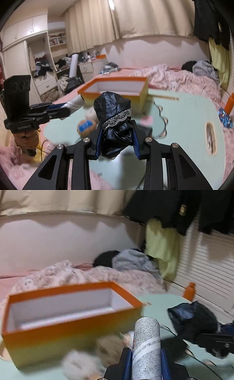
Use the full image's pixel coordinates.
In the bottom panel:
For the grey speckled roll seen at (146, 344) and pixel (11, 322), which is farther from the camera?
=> pixel (11, 322)
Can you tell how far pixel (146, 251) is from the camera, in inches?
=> 53.6
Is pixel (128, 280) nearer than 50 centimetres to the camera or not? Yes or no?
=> no
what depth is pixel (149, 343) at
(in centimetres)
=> 10.7
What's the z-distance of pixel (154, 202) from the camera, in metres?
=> 1.032
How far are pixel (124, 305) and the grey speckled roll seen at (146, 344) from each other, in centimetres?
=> 23.3
